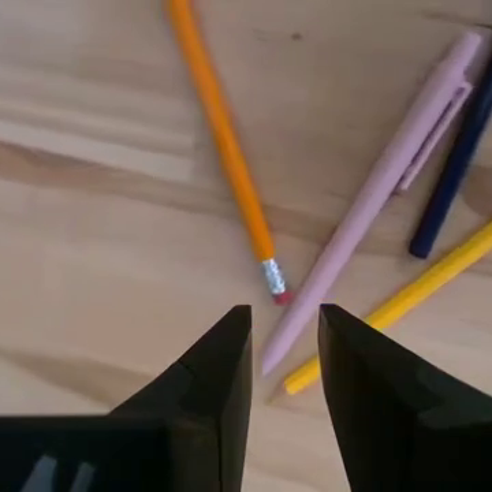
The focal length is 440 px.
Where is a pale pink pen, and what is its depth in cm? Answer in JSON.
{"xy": [446, 90], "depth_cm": 13.7}
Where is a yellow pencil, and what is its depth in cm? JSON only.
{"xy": [451, 265], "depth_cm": 15.6}
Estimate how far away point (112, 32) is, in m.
0.149
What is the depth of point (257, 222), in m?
0.162
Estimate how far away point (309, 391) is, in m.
0.188
